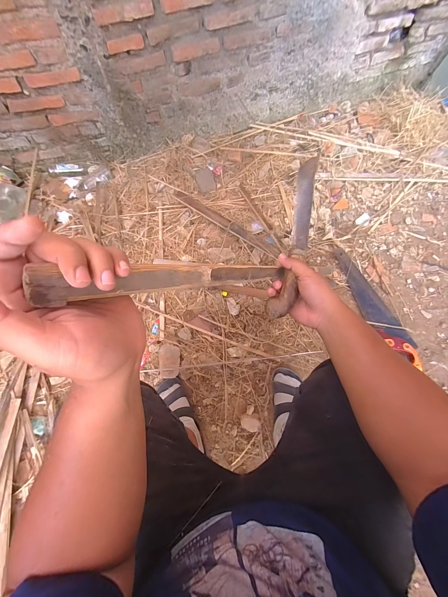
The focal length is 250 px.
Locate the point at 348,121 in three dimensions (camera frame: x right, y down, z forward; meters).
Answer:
(0.793, -1.122, 1.557)

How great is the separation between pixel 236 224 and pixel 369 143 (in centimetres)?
97.4

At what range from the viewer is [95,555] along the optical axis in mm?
221

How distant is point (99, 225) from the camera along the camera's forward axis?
105.2 centimetres

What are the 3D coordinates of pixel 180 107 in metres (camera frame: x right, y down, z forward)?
(-0.225, -0.992, 1.274)

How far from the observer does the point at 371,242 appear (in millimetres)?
1065

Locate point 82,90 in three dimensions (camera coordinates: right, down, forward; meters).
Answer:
(-0.635, -0.933, 1.098)

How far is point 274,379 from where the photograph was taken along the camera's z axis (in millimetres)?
787

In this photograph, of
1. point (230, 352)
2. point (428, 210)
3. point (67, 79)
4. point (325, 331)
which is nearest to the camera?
point (325, 331)

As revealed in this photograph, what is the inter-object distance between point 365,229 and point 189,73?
1.140 meters

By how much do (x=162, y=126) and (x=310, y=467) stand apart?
5.134 ft

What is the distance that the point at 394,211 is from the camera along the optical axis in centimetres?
116.5

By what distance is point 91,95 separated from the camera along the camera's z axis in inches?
43.78

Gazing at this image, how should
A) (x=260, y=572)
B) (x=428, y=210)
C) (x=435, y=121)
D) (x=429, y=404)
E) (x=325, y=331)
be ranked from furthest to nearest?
(x=435, y=121)
(x=428, y=210)
(x=325, y=331)
(x=429, y=404)
(x=260, y=572)

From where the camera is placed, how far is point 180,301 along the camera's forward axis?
0.916 metres

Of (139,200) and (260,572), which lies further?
(139,200)

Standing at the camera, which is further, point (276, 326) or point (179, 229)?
point (179, 229)

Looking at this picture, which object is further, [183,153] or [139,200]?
[183,153]

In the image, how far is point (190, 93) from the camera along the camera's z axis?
1257 mm

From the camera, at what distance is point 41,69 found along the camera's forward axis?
3.336 feet

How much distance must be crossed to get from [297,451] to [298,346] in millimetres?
490

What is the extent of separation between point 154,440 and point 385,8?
227.6 cm

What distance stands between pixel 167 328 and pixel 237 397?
33.3 centimetres
